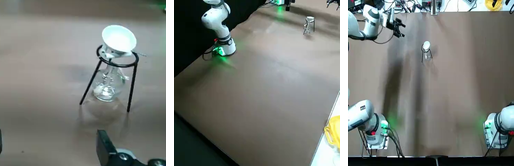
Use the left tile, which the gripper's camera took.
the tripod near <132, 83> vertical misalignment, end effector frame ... up: 0.7 inches
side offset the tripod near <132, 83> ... right: 6.3 inches
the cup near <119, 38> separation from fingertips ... 9.1 inches
